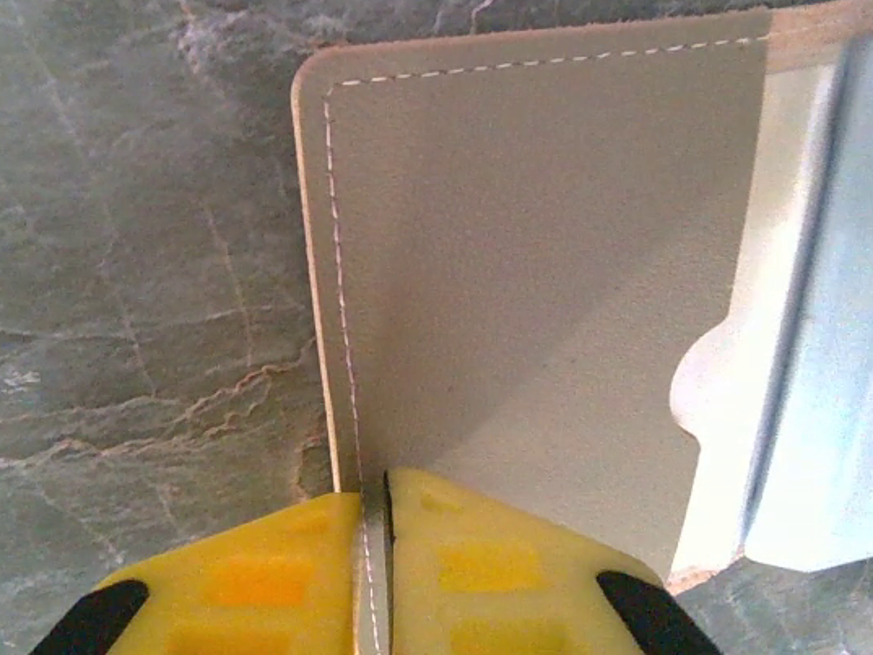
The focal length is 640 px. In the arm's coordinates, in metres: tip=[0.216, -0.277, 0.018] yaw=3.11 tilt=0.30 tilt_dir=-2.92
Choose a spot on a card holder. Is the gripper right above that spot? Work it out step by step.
Card holder: at (535, 249)
Going straight down, the gripper lands at: (364, 484)
Error right in the image: about 0.025 m
Error up in the image: about 0.035 m
Image right, in the arm's axes = (cos(yaw), sin(yaw)) = (cos(3.11), sin(3.11)) = (-1.000, 0.032)
Image up, in the arm's axes = (-sin(yaw), cos(yaw)) = (-0.032, -1.000)
Move = error right * image right + error up * image up = 0.025 * (-1.000, 0.032) + 0.035 * (-0.032, -1.000) = (-0.026, -0.034) m
Target = tip + move = (0.216, -0.277) + (-0.026, -0.034) = (0.190, -0.311) m
Distance to move = sqrt((-0.026)^2 + (-0.034)^2) = 0.043 m
Lined up (within 0.02 m)? 0.043 >= 0.02, so no
